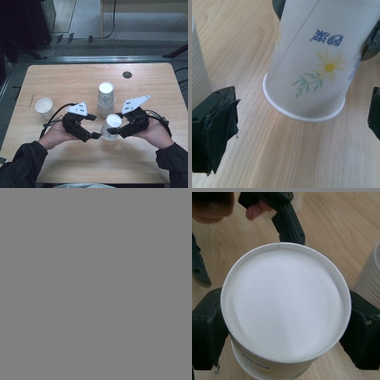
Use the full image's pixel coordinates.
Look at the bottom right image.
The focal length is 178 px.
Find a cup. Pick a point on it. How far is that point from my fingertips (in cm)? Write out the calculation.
Where the fingertips would meet: pixel (279, 303), depth ≈ 11.2 cm
Cup: pixel (286, 310), depth ≈ 7.8 cm
Forward = object depth - fingertip depth = 7.8 - 11.2 = -3.4 cm
Right of the fingertips ≈ 0.1 cm
Down from the fingertips ≈ 0.1 cm
Distance = √(forward² + right² + down²) = √((-3.4)² + 0.1² + 0.1²) = 3.4 cm
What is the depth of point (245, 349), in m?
0.07
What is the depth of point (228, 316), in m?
0.08
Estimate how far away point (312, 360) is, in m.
0.07
